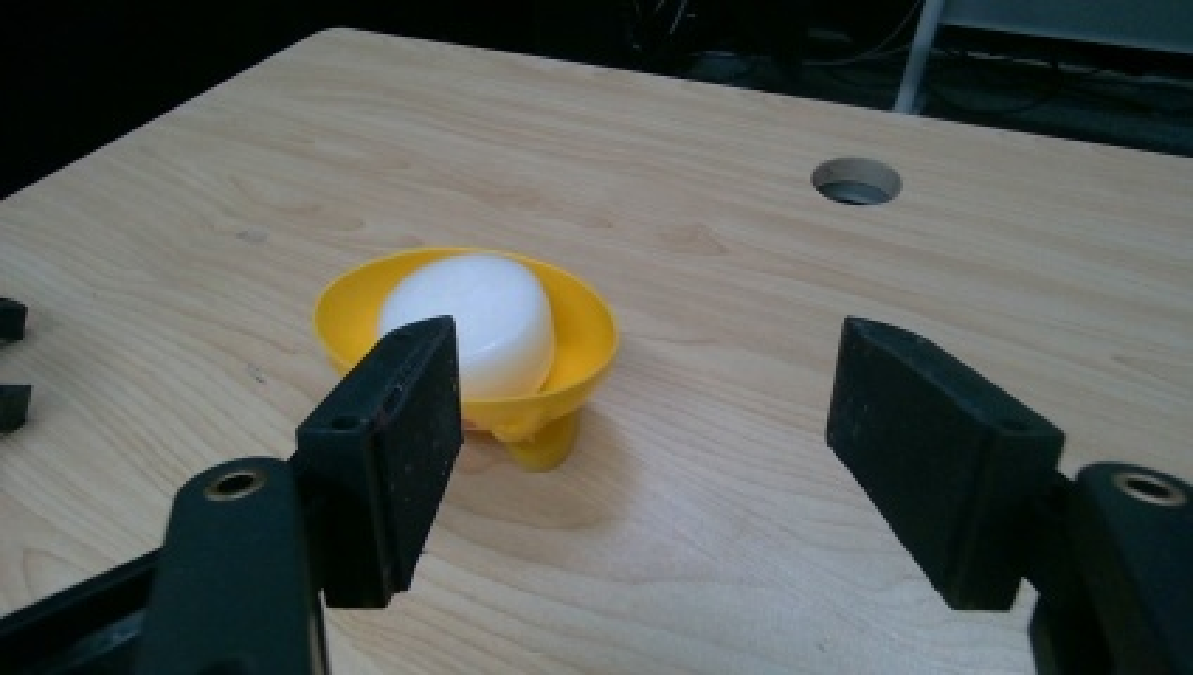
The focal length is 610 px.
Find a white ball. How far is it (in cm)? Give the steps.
Location: (479, 288)
Edge pixels: (417, 273), (547, 372)
Size in pixels = √((547 - 417)² + (372 - 273)²) = 163 px
Actual size ≈ 6.4 cm
Distance = focal length × actual size / size in pixels = 610 × 6.4 / 163 = 24.0 cm
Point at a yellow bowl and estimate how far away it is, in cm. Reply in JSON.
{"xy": [527, 420], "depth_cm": 21.1}
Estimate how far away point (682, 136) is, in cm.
40.7
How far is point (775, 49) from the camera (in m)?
1.704
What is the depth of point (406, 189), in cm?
40.0
